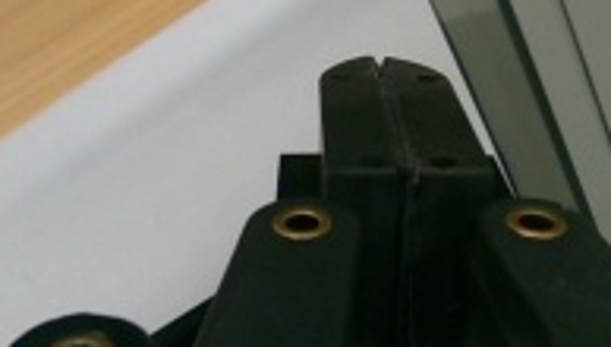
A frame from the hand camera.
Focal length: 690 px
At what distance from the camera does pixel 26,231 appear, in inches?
The camera is 7.1 in from pixel 26,231.
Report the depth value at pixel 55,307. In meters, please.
Close to 0.166 m.
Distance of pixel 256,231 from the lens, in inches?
Approximately 3.0 in.
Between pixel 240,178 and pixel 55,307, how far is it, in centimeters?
That's roughly 5.3 cm.
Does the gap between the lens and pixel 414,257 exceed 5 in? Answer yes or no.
no
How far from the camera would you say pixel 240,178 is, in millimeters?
Approximately 175 mm.
